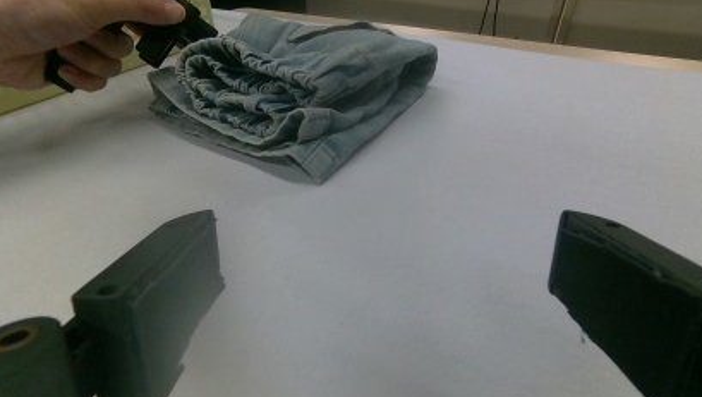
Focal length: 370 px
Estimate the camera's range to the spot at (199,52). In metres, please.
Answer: About 0.267 metres.
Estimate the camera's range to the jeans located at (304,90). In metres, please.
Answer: About 0.240 metres.
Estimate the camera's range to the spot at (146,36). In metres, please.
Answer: About 0.277 metres.
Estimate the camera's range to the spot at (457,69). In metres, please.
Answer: About 0.355 metres.
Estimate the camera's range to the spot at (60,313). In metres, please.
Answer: About 0.164 metres.
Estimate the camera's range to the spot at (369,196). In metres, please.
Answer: About 0.217 metres.
